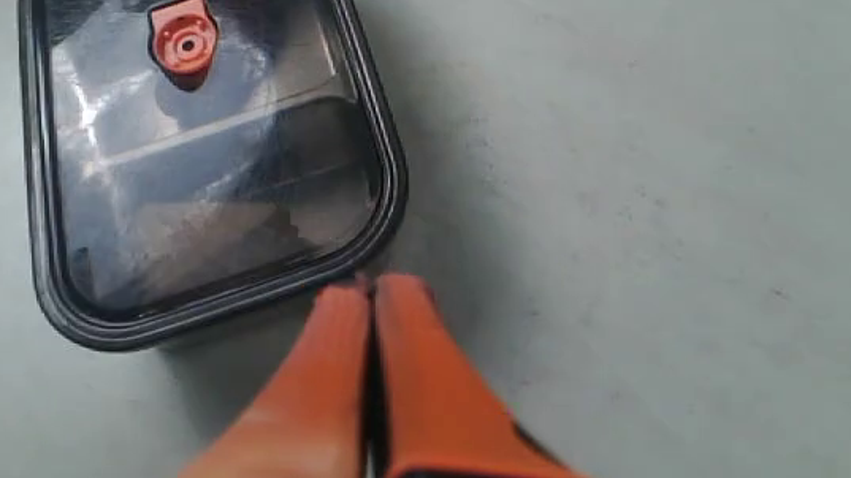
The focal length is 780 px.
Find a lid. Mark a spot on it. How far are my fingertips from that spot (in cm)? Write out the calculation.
Where the fingertips would meet: pixel (374, 334), depth ≈ 12.0 cm
Lid: pixel (214, 146), depth ≈ 32.4 cm
Forward = object depth − fingertip depth = 32.4 − 12.0 = 20.4 cm
Right of the fingertips ≈ -6.7 cm
Down from the fingertips ≈ -2.4 cm
Distance = √(forward² + right² + down²) = √(20.4² + (-6.7)² + (-2.4)²) = 21.6 cm
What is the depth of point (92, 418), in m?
0.349
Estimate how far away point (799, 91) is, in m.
0.367
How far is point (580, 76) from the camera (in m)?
0.390
